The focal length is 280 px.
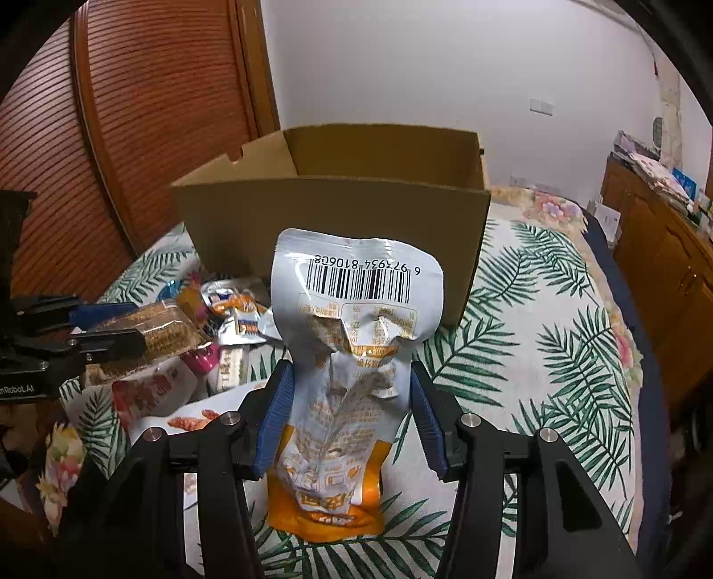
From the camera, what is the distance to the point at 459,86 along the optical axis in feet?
4.28

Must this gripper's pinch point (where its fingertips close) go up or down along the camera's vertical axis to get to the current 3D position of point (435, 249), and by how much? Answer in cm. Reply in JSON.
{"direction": "up", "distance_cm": 6.8}

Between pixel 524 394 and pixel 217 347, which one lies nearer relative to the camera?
pixel 524 394

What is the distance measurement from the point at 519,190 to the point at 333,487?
4.287 feet

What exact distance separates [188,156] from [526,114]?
1.95m

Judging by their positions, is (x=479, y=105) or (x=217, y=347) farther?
(x=479, y=105)

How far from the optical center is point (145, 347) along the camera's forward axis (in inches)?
5.13

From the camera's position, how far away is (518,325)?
21.8 cm

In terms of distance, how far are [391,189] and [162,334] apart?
0.17 metres

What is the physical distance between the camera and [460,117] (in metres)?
1.46

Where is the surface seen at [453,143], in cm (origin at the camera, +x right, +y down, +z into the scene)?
(14.1, -20.5, 31.1)

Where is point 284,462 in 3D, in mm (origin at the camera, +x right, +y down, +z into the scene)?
(-25, 65, 91)

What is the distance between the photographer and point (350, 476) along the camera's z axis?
89mm

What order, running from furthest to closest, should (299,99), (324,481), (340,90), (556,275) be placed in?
1. (299,99)
2. (340,90)
3. (556,275)
4. (324,481)

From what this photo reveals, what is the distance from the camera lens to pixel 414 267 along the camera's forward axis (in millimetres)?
102

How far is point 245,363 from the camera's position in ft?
0.69

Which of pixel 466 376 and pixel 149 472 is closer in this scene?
pixel 149 472

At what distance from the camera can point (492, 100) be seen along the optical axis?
128.4cm

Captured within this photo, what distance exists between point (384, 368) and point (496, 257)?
0.26m

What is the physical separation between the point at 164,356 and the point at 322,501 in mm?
131

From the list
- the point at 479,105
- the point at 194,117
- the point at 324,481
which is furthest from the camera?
the point at 479,105

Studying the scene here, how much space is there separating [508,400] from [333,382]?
15.0cm

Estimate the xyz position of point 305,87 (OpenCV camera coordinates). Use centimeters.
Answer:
(-34.1, -159.5, 163.9)

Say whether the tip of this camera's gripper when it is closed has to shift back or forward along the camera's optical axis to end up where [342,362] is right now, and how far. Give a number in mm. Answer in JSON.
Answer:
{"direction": "back", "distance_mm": 33}

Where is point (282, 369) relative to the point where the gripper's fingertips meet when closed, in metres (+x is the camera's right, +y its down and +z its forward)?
(-0.028, -0.006, -0.024)

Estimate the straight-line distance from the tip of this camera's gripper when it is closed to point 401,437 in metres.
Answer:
0.07

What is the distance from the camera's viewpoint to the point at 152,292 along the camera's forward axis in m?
0.30
